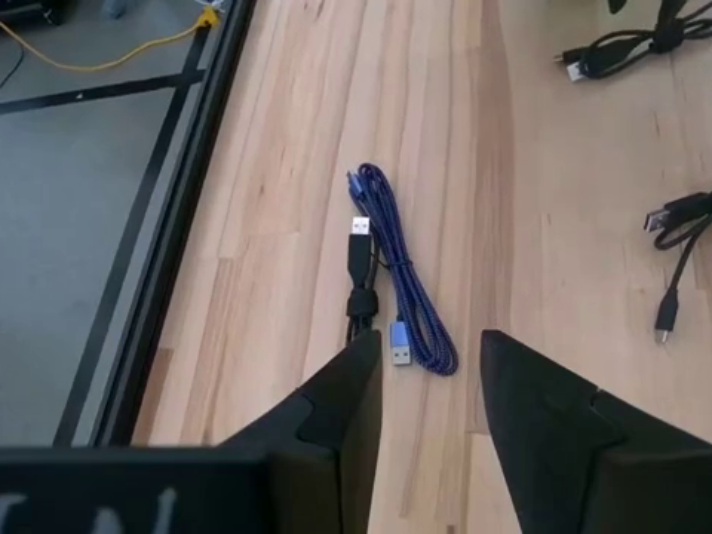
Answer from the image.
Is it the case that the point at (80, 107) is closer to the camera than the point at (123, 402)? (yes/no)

no

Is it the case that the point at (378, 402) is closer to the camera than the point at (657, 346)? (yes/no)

yes

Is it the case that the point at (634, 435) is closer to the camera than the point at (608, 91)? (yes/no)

yes

